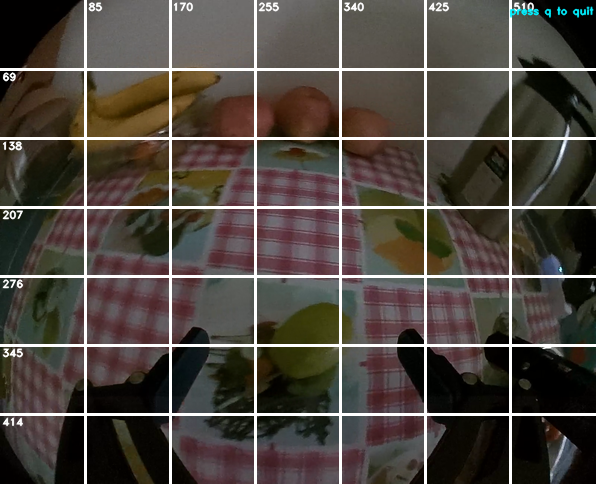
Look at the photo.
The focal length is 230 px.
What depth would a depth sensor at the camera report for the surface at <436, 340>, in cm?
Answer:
15.7 centimeters.
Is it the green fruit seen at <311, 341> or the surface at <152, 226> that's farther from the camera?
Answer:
The surface at <152, 226>.
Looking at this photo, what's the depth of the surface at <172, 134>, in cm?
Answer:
18.9 centimeters.
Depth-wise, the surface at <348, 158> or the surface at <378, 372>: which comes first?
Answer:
The surface at <378, 372>.
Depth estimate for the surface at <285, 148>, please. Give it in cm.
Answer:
26.2 centimeters.
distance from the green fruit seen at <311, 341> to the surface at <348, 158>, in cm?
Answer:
23.5 centimeters.
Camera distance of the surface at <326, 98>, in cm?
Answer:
23.7 centimeters.
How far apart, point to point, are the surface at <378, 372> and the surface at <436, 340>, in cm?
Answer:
6.0 centimeters.
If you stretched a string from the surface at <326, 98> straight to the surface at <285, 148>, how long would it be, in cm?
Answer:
8.7 centimeters.
